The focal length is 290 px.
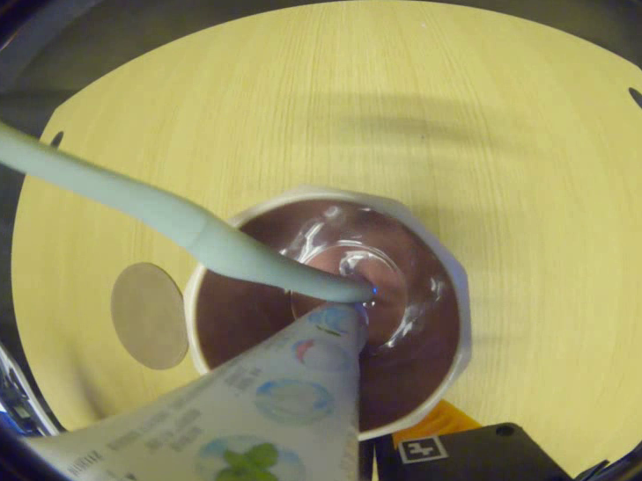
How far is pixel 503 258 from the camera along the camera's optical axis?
150mm

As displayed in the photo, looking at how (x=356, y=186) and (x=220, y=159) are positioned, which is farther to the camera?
(x=220, y=159)

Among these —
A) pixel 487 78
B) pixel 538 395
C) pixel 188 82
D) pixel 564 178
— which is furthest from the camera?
pixel 188 82

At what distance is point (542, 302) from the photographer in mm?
139

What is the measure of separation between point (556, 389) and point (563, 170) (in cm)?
19.1

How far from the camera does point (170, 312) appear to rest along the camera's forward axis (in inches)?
7.26

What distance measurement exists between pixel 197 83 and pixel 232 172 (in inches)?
5.68

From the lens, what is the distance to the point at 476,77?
174mm

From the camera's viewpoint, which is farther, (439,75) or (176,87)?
(176,87)

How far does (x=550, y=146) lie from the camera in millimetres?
154

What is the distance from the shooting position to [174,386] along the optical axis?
0.17 m

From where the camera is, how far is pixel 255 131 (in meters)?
0.20

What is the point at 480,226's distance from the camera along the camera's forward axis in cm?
15.7

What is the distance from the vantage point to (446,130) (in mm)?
171

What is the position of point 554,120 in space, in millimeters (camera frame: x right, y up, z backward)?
(194, 118, -155)

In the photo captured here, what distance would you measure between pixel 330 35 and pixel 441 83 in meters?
0.13

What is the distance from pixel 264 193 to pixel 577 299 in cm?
24.0

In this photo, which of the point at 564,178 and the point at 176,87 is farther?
the point at 176,87

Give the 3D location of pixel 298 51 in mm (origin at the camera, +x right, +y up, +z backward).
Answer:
(-25, 204, -210)

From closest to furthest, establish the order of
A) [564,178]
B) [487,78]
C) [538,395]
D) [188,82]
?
[538,395] → [564,178] → [487,78] → [188,82]

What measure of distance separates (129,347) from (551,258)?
0.34m

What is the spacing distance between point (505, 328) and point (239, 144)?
239 mm

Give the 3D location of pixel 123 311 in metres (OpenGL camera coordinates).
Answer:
(-0.173, -0.068, -0.194)
